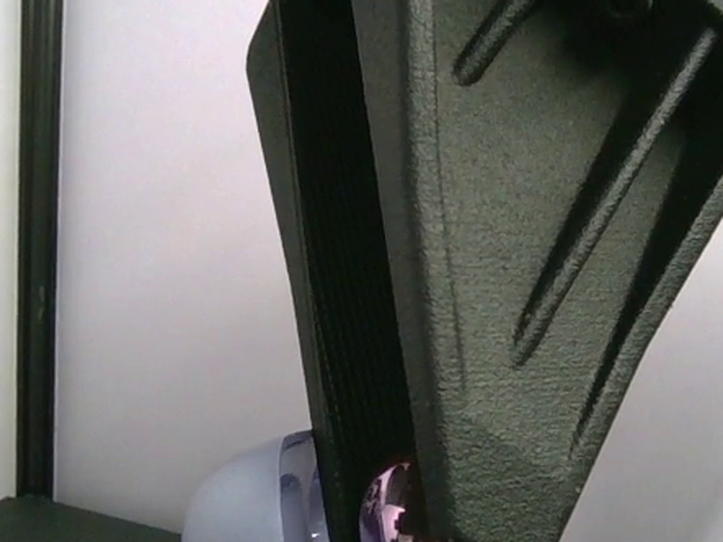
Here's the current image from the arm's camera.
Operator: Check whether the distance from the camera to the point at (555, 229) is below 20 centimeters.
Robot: yes
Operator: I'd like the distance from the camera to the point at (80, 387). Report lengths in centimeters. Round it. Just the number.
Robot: 85
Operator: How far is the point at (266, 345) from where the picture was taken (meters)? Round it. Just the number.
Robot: 0.76
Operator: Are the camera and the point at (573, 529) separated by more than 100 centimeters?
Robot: no
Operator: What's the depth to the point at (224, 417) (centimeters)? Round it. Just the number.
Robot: 79
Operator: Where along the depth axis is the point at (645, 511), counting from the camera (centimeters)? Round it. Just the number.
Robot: 63
